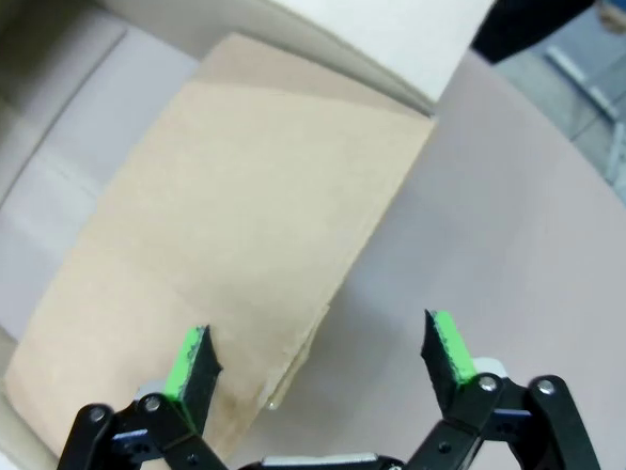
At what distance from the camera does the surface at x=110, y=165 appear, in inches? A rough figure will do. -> Its depth is about 9 inches.
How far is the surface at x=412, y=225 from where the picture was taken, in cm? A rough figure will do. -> Estimated at 26 centimetres.
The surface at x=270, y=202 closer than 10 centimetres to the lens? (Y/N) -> N
